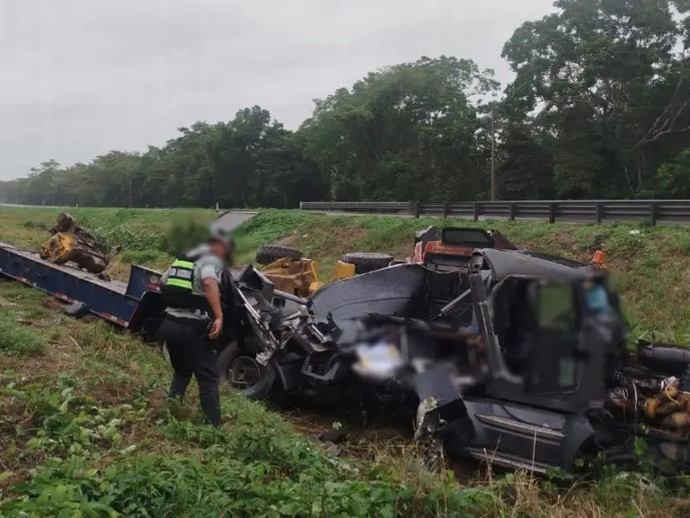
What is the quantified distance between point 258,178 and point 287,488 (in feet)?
12.3

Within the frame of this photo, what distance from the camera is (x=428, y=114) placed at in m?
33.8

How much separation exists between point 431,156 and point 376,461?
2816cm

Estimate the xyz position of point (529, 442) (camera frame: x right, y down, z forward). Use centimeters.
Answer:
(119, 118, 445)

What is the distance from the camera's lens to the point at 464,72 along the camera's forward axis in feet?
114

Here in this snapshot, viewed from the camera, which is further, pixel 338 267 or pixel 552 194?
pixel 552 194

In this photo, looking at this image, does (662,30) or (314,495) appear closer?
(314,495)

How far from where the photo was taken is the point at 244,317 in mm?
5911

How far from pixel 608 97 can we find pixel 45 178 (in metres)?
26.5

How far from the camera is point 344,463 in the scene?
4.12 m

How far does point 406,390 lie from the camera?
206 inches

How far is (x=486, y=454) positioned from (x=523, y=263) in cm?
142

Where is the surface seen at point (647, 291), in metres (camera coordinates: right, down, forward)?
(5.24, 0.57, 12.06)

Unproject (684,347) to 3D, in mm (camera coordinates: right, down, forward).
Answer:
(2604, 681, 5363)

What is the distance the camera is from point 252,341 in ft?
19.9

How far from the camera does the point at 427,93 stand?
3366cm

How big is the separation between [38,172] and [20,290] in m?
5.18

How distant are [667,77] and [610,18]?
3.23m

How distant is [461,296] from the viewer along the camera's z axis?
537 centimetres

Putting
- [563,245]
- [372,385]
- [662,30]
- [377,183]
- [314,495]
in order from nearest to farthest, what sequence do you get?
[314,495]
[372,385]
[563,245]
[662,30]
[377,183]

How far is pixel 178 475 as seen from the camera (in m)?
3.30

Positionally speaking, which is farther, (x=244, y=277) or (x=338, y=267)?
(x=338, y=267)

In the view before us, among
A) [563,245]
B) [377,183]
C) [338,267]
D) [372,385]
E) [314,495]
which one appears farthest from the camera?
[377,183]
